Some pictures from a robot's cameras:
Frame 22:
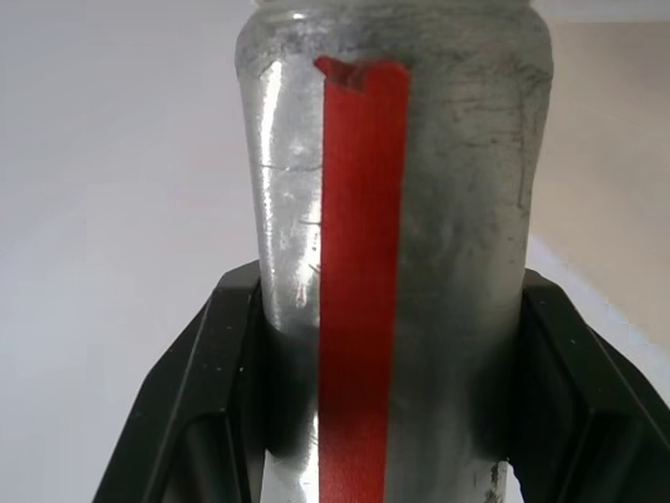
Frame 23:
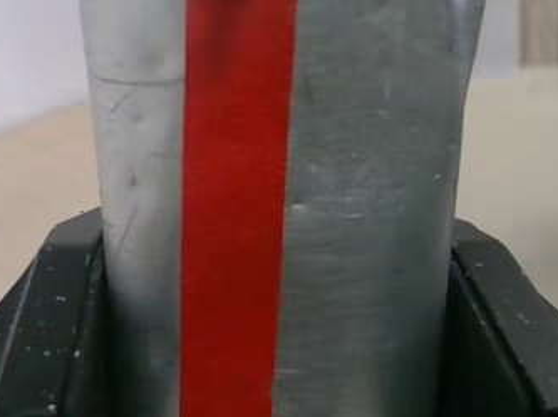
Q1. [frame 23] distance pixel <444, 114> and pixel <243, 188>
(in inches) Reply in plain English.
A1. The distance is about 0.8 inches.

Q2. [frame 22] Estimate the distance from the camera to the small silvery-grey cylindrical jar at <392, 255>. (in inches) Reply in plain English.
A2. I'd say 2.5 inches.

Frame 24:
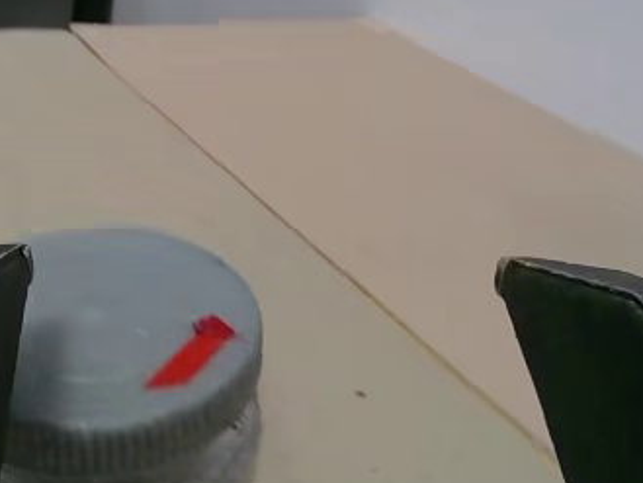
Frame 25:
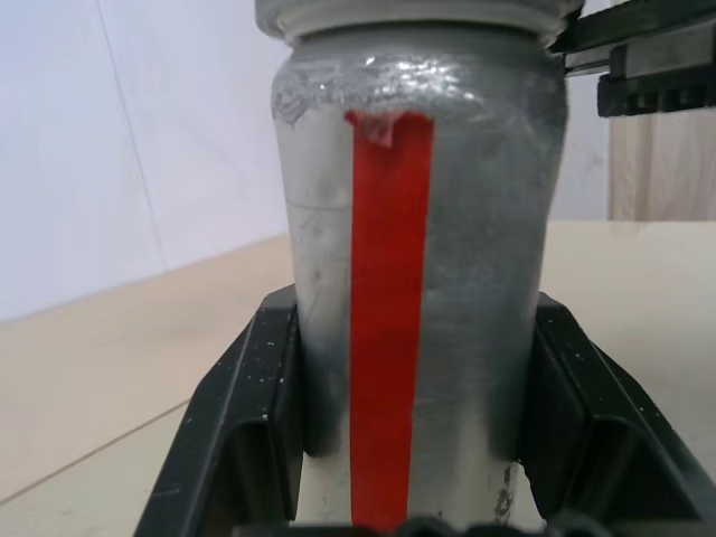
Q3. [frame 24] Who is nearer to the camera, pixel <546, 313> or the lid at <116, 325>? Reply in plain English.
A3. That's pixel <546, 313>.

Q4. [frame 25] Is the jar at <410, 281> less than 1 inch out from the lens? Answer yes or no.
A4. No.

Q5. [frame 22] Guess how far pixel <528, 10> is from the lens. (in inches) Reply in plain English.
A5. The depth is 2.5 inches.

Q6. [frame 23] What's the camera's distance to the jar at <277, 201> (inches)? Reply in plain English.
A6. 2.4 inches or so.

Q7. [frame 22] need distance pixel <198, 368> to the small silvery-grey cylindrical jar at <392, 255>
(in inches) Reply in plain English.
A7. Just about 1.1 inches.

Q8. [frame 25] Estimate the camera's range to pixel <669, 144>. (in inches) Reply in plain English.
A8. I'd estimate 31.7 inches.

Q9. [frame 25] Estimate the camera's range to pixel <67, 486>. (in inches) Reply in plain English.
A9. 9.0 inches, roughly.

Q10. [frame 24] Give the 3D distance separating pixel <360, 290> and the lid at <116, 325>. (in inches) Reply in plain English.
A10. ~11.7 inches

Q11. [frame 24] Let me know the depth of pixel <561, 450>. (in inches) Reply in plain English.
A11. 3.7 inches, roughly.

